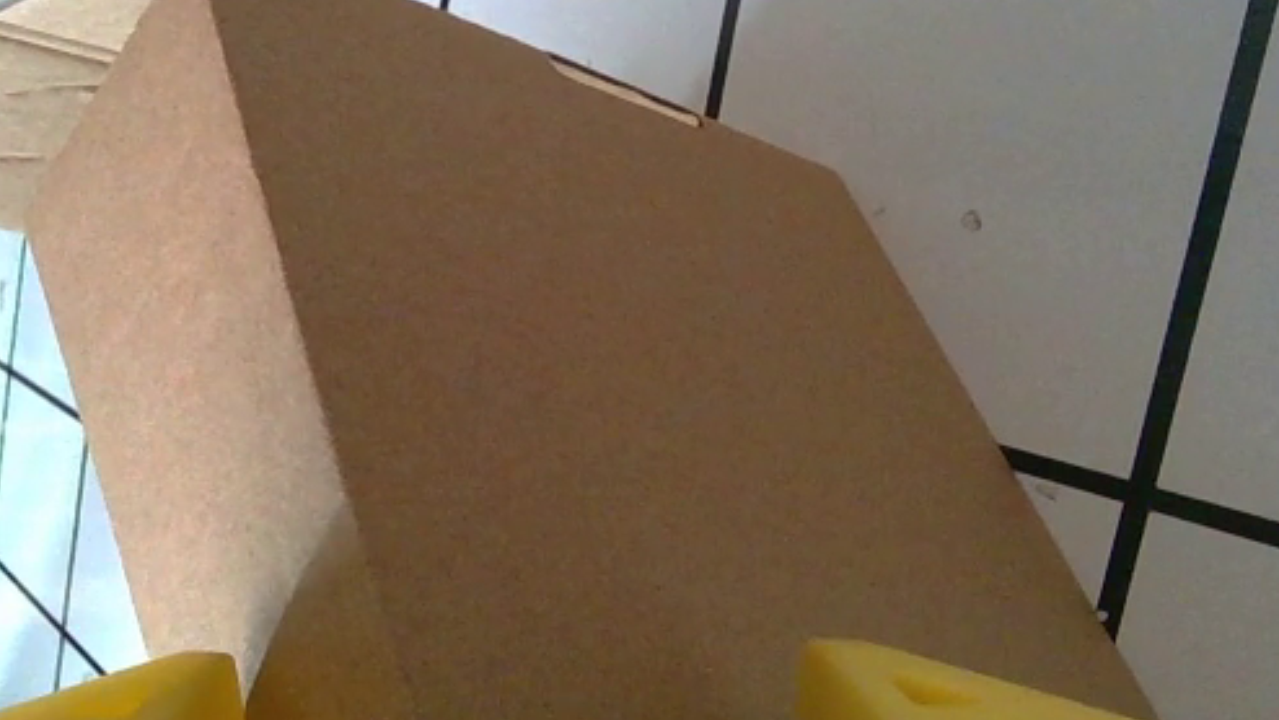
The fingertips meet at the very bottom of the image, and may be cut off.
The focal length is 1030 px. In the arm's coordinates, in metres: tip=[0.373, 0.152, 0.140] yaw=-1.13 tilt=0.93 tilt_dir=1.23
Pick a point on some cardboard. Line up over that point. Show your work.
Cardboard: pixel (521, 402)
Where the gripper would land: (516, 701)
Offset right in the image ≈ -0.004 m
Offset up in the image ≈ 0.027 m
Image right, in the arm's axes = (cos(yaw), sin(yaw)) = (cos(-1.13), sin(-1.13)) = (0.427, -0.904)
Image up, in the arm's axes = (-sin(yaw), cos(yaw)) = (0.904, 0.427)
Move = offset right × image right + offset up × image up = -0.004 × (0.427, -0.904) + 0.027 × (0.904, 0.427) = (0.023, 0.015) m
New position = tip + move = (0.373, 0.152) + (0.023, 0.015) = (0.396, 0.167) m
Distance to move = √(0.023² + 0.015²) = 0.027 m
Lined up to begin with (within 0.02 m)? 0.027 ≥ 0.02, so no
